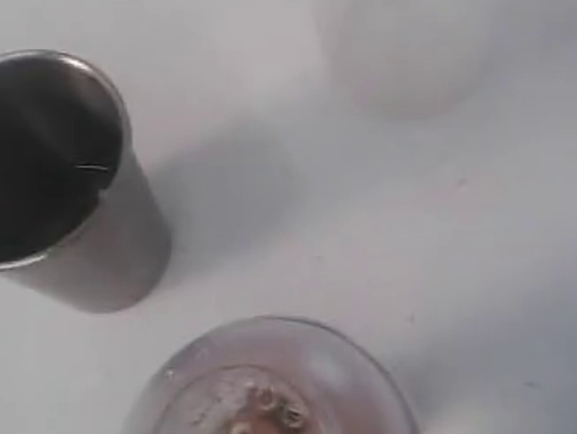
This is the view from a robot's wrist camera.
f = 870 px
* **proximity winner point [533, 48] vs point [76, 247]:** point [76, 247]
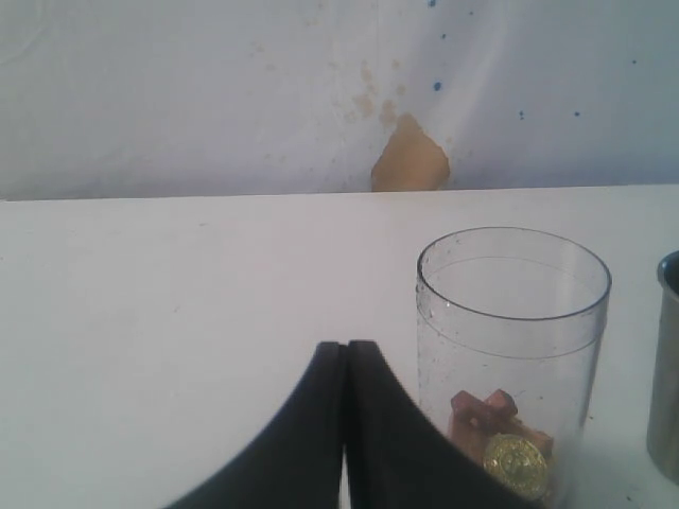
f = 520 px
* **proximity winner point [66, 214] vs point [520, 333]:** point [520, 333]
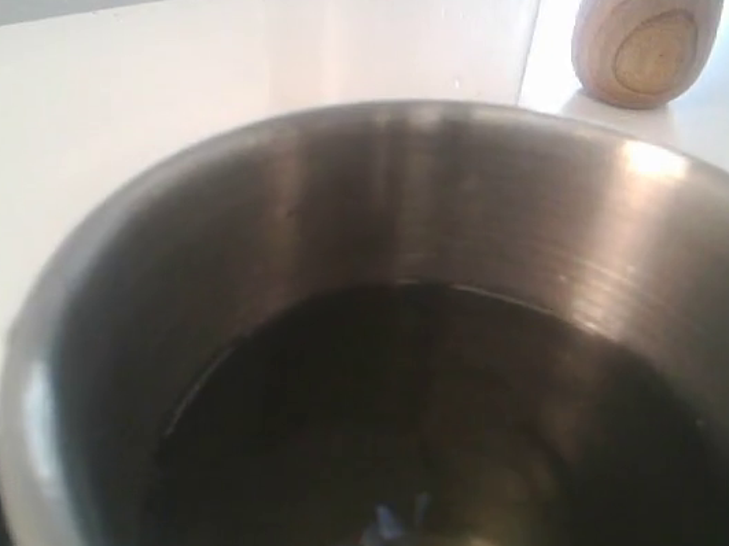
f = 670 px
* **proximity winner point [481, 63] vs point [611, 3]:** point [481, 63]
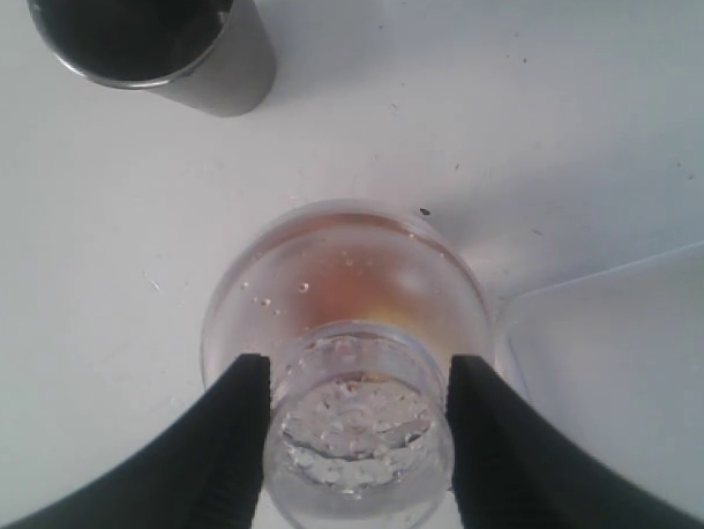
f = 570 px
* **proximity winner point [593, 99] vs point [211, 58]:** point [211, 58]
